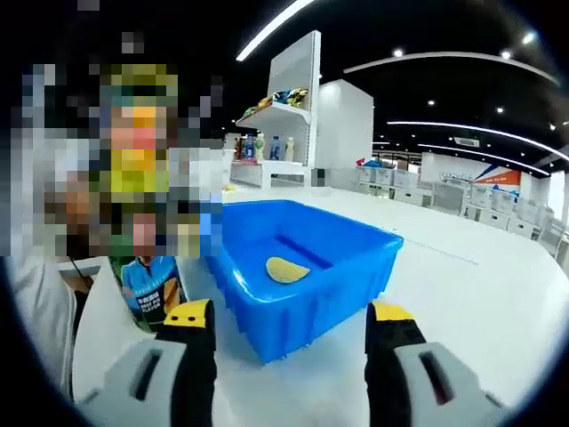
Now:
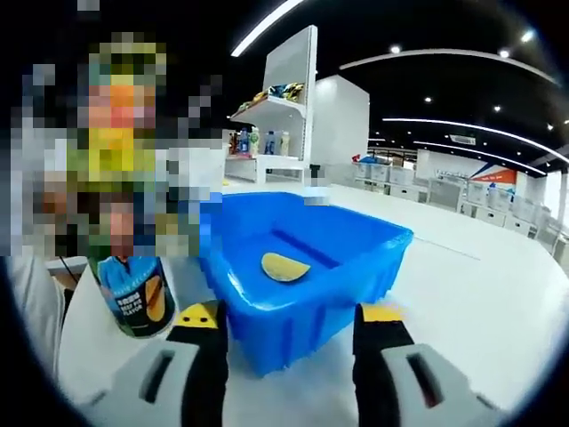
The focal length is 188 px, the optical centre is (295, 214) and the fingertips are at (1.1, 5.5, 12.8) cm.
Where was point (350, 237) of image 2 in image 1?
[342, 241]
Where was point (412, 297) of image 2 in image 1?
[408, 299]
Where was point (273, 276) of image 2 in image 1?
[276, 278]
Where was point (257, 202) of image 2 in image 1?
[260, 209]
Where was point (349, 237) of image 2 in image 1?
[342, 242]
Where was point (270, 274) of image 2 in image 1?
[274, 277]
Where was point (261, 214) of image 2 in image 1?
[265, 220]
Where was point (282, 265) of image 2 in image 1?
[284, 269]
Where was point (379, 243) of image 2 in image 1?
[371, 247]
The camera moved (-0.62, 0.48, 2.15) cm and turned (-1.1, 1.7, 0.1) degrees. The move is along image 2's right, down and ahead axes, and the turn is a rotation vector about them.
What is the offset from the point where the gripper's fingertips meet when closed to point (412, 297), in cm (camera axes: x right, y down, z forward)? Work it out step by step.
Match in image 1: (408, 299)
Lens distortion: too large to triangulate
Depth ≈ 16.5 cm
Right of the camera ≈ 13.1 cm
Down from the camera ≈ 9.3 cm
From the fingertips = (right, down, depth) − fingertips = (13.1, 9.3, 16.5) − (1.1, 5.5, 12.8) = (12.0, 3.8, 3.7) cm
Between the fingers? no
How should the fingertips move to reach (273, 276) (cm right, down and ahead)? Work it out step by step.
Match in image 1: (276, 278)
Lens distortion: small
Without the rotation = (276, 278) rotated by (1.1, -1.7, -0.1) degrees = (271, 274)
Disparity in x = 271 − 273 = -2 px, too small to triangulate
Depth ≈ 18.9 cm
Right of the camera ≈ -2.3 cm
Down from the camera ≈ 6.5 cm
From the fingertips = (right, down, depth) − fingertips = (-2.3, 6.5, 18.9) − (1.1, 5.5, 12.8) = (-3.4, 1.0, 6.1) cm
Between the fingers? no
